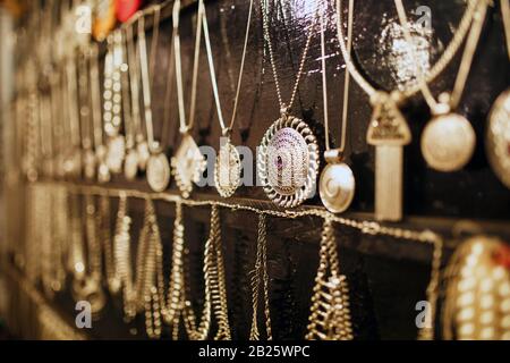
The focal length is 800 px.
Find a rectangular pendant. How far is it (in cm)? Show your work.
Position in the image: (389, 183)
Endpoints: (389, 145), (389, 220)
Size in pixels = 220 - 145 = 75 px
True size ~ 5.6 cm
Distance = focal length * true size / size in pixels = 800 * 5.6 / 75 = 59.7 cm
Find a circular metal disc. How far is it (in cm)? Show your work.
Position in the image: (448, 142)
Endpoints: (440, 170), (456, 114)
Size in pixels = sqrt((456 - 440)**2 + (170 - 114)**2) = 58 px
True size ~ 4.0 cm
Distance = focal length * true size / size in pixels = 800 * 4.0 / 58 = 55.2 cm
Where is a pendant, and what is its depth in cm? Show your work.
Position in the image: (388, 154)
Endpoints: (387, 93), (391, 220)
Size in pixels = sqrt((391 - 387)**2 + (220 - 93)**2) = 127 px
True size ~ 9.4 cm
Distance = focal length * true size / size in pixels = 800 * 9.4 / 127 = 59.2 cm
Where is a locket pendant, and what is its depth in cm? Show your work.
Position in the image: (288, 161)
Endpoints: (288, 207), (289, 116)
Size in pixels = sqrt((289 - 288)**2 + (207 - 116)**2) = 91 px
True size ~ 7.9 cm
Distance = focal length * true size / size in pixels = 800 * 7.9 / 91 = 69.5 cm
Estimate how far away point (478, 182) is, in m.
0.556
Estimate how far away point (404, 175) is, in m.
0.598
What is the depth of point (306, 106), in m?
0.708
